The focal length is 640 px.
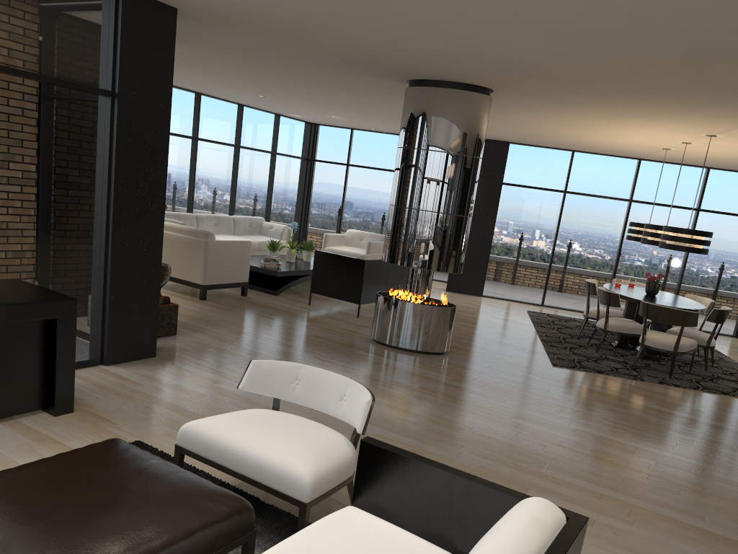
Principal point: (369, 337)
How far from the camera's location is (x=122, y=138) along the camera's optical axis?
15.3 feet

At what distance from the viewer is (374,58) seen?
5586 millimetres

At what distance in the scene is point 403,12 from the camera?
4.05 metres

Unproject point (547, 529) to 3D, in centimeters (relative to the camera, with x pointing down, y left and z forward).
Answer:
(53, -49, 176)

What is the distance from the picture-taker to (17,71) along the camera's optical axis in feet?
13.0

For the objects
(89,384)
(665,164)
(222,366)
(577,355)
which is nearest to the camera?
(89,384)

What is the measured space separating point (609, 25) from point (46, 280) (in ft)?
13.3

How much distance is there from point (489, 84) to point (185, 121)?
19.2 feet

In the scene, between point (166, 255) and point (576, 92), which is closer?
point (576, 92)

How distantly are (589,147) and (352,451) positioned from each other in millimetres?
8753

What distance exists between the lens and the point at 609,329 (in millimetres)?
7966

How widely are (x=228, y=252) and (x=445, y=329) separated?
3.08m

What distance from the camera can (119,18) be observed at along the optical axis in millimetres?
4429

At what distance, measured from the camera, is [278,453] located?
281 centimetres

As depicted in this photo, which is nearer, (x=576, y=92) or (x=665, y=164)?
(x=576, y=92)

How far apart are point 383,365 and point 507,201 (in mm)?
6246

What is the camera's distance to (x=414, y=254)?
21.6ft

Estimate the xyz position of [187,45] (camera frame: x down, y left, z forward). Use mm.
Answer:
(-2871, 1790, 6257)

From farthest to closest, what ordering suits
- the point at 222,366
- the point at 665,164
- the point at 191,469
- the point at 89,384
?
1. the point at 665,164
2. the point at 222,366
3. the point at 89,384
4. the point at 191,469

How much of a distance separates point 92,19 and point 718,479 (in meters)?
5.36

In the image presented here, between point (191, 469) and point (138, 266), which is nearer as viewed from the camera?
point (191, 469)

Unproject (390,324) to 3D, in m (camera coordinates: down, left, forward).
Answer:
(-0.15, -0.24, 6.81)

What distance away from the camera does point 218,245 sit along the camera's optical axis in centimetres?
792
